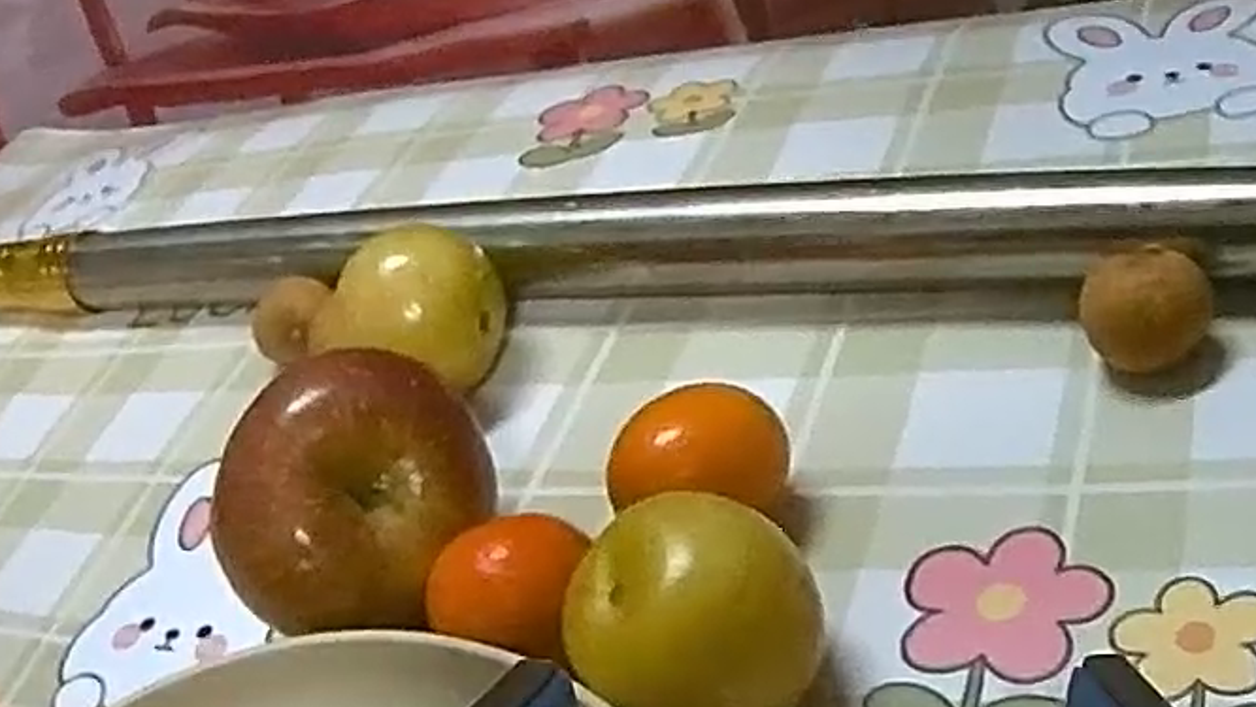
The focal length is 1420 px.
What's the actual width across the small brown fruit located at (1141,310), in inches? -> 1.2 in
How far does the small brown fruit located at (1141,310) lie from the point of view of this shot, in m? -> 0.310 m
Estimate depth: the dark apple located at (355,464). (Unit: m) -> 0.287 m
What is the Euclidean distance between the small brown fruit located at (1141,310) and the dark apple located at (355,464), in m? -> 0.174 m
